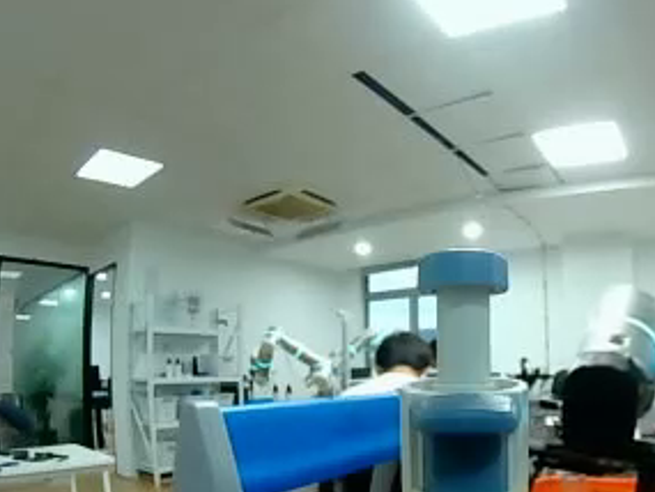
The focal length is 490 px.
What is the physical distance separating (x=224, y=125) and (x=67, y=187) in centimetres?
185.9

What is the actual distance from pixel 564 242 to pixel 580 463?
17.948 feet

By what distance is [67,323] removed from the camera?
17.757 ft

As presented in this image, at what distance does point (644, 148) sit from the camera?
3.058 m

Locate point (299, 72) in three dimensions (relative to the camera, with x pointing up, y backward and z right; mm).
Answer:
(987, -2670, -201)

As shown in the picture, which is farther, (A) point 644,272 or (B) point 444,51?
(A) point 644,272

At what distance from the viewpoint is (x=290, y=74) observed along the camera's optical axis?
269.7 cm

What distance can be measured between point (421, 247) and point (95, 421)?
14.838 ft

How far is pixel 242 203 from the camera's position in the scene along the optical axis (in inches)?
184.73

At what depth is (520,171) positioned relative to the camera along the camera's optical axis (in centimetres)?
376.6

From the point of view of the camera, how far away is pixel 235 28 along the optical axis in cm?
229.5

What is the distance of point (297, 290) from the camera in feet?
20.120

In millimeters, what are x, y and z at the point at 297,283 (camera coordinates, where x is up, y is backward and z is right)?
(-464, -6136, -376)

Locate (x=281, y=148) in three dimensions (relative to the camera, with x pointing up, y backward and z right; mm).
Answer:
(729, -3602, -363)

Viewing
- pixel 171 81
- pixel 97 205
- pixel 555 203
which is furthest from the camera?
pixel 97 205

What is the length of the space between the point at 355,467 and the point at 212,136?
3.288m

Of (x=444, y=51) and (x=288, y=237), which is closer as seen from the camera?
(x=444, y=51)

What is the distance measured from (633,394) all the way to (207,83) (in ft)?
9.376

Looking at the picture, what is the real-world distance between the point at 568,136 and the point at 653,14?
1.339 meters

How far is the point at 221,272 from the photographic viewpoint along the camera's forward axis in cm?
547.1

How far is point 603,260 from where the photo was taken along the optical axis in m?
4.816

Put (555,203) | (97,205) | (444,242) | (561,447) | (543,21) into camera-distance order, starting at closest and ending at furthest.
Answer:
(561,447)
(543,21)
(555,203)
(97,205)
(444,242)

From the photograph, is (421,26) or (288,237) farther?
(288,237)
